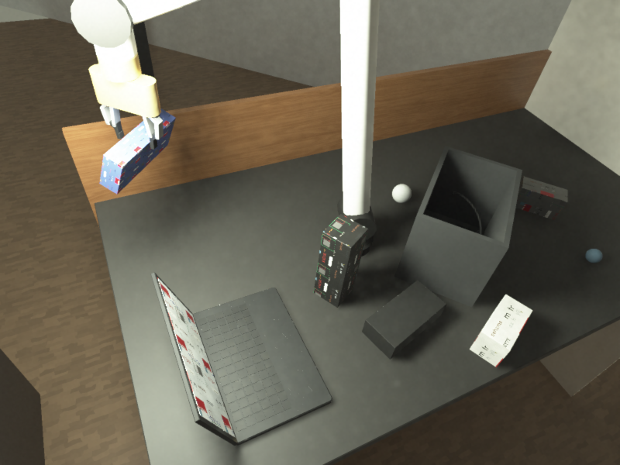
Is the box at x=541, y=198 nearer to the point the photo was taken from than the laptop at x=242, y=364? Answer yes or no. no
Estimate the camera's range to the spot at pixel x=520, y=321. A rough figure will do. about 97 cm
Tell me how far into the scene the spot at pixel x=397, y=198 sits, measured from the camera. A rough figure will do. about 129 cm
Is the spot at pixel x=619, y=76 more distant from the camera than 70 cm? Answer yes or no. yes
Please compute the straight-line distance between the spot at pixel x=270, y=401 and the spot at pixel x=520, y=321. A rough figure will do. about 57 cm
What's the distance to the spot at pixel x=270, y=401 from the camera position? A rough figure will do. about 87 cm
